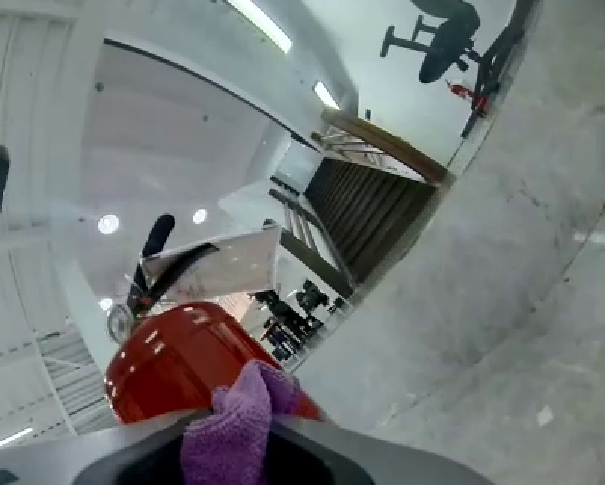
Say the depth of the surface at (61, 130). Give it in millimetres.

1201

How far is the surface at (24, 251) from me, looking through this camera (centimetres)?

125.4

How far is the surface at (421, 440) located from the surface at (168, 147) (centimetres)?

646.8

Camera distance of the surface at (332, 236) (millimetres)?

3424

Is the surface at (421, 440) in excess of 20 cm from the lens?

yes

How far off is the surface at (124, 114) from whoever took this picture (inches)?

143.5

